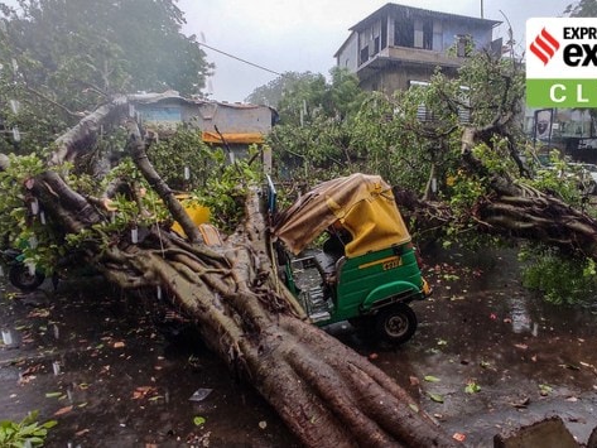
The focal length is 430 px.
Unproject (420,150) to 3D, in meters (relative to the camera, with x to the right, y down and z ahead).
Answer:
(2.83, -1.69, 9.68)

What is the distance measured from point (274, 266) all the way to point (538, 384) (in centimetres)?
323

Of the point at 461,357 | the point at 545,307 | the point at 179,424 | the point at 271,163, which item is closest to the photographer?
the point at 179,424

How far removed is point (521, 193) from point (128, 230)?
656 centimetres

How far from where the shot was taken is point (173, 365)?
5.35m

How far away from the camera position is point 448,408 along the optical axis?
13.4ft

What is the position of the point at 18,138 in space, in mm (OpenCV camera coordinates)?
(-5723, -1766, 9420)

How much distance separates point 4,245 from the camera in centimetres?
913

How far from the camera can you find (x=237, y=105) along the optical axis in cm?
2153

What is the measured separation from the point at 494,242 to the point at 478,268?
1.41 m

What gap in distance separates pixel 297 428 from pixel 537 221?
223 inches

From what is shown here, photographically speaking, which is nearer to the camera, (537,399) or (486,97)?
(537,399)

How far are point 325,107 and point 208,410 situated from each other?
58.2ft

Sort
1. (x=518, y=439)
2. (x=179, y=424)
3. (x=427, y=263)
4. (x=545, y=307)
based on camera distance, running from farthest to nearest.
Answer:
(x=427, y=263) → (x=545, y=307) → (x=179, y=424) → (x=518, y=439)

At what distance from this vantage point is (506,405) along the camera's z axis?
13.3 ft

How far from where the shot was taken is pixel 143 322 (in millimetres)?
6937

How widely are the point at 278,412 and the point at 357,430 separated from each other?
0.76 m

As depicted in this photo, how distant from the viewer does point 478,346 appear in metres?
5.41

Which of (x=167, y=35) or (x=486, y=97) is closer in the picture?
(x=486, y=97)

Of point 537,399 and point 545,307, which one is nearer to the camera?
point 537,399

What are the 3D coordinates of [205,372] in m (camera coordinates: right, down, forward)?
(-1.07, 1.73, 5.11)

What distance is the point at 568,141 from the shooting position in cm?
2812

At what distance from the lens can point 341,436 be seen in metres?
3.12
